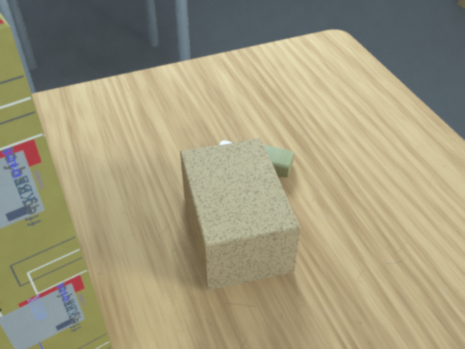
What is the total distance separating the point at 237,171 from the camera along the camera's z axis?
0.310 m

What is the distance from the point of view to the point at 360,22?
182.0 cm

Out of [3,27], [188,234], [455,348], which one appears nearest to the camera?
[3,27]

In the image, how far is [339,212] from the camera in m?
0.342

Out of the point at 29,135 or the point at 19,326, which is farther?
the point at 19,326

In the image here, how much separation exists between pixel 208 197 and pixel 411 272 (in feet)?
0.411

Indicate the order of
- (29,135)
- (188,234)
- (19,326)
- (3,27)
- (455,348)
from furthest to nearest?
(188,234)
(455,348)
(19,326)
(29,135)
(3,27)

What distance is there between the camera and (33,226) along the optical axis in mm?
167

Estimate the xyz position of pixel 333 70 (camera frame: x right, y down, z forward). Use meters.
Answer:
(0.086, -0.088, 0.456)

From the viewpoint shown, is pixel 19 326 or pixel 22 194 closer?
pixel 22 194

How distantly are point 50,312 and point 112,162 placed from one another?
0.189m

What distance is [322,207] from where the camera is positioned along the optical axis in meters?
0.345

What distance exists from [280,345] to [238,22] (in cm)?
165.3

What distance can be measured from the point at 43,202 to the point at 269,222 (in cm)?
14.3

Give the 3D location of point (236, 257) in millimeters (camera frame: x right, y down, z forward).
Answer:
(2, 44, 285)

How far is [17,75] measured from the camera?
134 millimetres

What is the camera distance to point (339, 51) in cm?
47.8

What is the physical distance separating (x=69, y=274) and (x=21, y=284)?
0.016 meters

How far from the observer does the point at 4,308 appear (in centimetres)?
18.1

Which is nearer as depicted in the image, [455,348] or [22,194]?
[22,194]

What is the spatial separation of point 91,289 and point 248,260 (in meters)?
0.108

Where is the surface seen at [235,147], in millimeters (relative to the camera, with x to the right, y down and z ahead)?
(2, -16, 325)

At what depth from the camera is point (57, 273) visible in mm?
185
